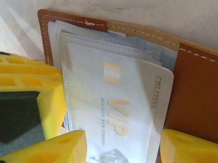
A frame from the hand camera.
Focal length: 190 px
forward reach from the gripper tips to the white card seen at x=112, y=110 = 0.019 metres
